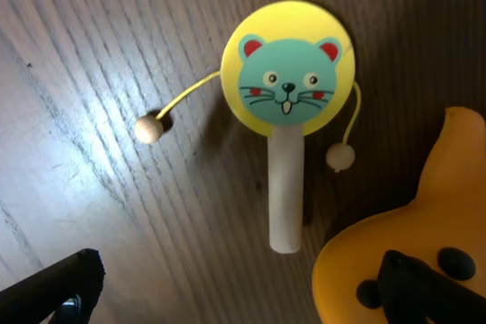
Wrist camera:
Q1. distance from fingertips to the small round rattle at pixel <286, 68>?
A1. 7.4 centimeters.

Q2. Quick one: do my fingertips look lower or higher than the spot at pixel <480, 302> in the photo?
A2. Higher.

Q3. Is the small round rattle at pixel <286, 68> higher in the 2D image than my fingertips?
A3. Yes.

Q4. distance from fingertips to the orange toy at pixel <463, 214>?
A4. 8.4 centimeters.

